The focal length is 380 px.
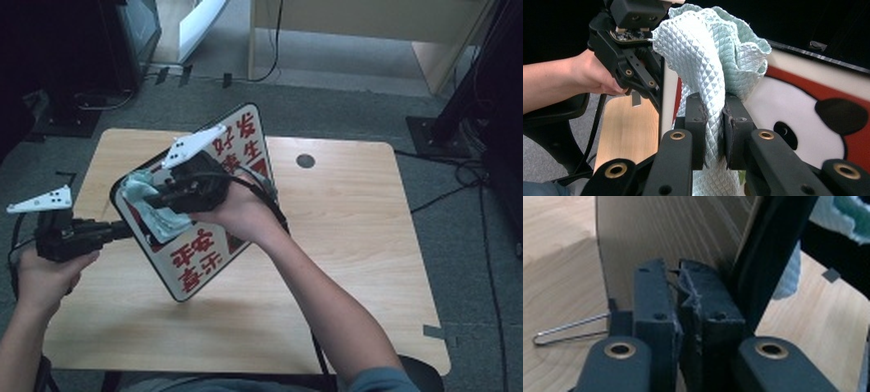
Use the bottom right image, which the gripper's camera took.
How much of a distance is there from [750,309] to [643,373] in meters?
0.04

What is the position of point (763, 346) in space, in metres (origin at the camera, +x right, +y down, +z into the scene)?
(0.013, 0.010, 0.079)

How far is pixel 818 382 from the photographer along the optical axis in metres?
0.07

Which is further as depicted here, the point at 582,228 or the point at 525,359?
the point at 582,228

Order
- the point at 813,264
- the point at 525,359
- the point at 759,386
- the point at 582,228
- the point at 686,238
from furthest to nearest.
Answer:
the point at 813,264 → the point at 582,228 → the point at 525,359 → the point at 686,238 → the point at 759,386

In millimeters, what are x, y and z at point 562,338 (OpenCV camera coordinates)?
(-115, 39, 309)

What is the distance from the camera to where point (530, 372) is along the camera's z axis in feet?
0.90

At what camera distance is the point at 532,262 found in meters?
0.35

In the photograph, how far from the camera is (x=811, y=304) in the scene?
0.56 m

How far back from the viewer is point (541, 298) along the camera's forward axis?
326 millimetres

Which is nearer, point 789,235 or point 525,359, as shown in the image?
point 789,235

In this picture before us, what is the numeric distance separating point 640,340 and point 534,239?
13.60 inches

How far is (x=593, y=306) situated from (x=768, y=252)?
0.29 meters

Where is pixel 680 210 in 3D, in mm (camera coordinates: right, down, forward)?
(-6, -31, 138)

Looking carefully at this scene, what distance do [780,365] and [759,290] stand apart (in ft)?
0.07

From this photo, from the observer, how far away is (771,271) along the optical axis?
3.47 inches

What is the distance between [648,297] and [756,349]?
2.8cm

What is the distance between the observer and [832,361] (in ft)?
1.60

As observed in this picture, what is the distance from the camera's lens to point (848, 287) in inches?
26.01

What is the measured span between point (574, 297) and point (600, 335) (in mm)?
48

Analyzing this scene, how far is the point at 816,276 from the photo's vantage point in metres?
0.63

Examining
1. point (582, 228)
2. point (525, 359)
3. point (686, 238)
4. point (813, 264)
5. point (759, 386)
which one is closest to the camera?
point (759, 386)

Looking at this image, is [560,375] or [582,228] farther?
[582,228]
